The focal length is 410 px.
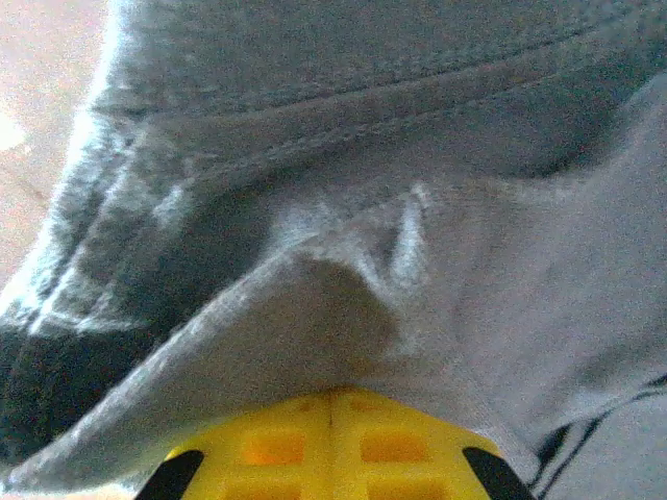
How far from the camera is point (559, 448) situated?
11.0 cm

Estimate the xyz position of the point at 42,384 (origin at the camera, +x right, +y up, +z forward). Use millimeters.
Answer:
(-50, -23, 71)

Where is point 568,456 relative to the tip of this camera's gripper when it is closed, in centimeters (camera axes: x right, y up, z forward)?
(6.6, -2.2, 2.0)

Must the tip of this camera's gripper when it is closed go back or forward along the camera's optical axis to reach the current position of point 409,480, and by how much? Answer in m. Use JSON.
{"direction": "back", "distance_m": 0.035}

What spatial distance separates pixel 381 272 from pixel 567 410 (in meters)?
0.07

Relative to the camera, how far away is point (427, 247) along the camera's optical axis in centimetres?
6.7

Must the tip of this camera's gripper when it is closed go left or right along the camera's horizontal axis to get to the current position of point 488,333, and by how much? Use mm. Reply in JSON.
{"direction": "right", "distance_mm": 32}

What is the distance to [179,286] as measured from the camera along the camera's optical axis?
0.07 meters

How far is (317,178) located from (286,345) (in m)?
0.03

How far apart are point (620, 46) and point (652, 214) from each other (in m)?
0.04

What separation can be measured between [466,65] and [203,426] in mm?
76

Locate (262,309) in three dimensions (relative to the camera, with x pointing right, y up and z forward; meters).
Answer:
(-0.011, -0.009, 0.066)

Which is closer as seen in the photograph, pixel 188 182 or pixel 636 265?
pixel 188 182

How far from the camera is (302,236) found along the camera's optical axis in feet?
0.22

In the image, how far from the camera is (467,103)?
67 mm

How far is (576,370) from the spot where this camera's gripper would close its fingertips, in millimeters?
60

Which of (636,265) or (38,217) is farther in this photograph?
(636,265)

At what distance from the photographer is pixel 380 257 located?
0.07 meters

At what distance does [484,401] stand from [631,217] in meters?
0.05

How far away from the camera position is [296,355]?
74 mm

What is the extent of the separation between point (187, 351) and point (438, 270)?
0.142ft

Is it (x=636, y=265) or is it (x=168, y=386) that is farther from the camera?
(x=636, y=265)

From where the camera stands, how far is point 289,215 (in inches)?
2.64

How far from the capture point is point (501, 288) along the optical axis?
0.261 feet

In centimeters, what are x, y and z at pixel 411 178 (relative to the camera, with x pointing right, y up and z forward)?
(1.4, 1.2, 6.8)
